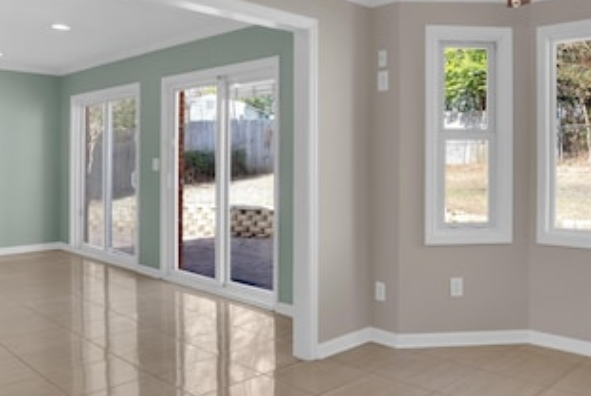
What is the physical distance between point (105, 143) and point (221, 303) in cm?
331

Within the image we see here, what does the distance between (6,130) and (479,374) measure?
7.11 metres

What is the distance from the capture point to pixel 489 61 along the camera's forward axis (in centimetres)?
396

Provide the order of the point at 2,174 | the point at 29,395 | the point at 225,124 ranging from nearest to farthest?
the point at 29,395 → the point at 225,124 → the point at 2,174

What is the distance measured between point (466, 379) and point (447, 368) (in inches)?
8.3

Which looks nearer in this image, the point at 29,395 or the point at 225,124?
the point at 29,395

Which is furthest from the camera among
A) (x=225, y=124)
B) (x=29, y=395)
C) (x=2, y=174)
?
(x=2, y=174)

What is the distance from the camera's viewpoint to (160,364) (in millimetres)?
3962

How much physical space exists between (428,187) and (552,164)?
2.88ft

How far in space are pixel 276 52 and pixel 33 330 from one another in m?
2.94

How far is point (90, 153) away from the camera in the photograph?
8121 mm

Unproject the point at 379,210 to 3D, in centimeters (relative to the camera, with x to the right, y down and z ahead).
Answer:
(62, 9, 413)

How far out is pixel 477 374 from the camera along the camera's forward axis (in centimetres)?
349

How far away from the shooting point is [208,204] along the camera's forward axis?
6101 mm

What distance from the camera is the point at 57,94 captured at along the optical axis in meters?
8.54

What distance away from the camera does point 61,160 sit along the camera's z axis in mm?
8580

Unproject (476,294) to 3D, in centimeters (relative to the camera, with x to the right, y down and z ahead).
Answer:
(131, 69, 400)

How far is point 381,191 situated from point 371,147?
33 centimetres

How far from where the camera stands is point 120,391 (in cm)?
355

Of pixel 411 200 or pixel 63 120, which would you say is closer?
pixel 411 200

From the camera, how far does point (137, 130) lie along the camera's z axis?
22.7 feet

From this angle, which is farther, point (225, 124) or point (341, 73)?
point (225, 124)

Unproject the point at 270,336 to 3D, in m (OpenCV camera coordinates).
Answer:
(-0.16, 1.04, 4.48)
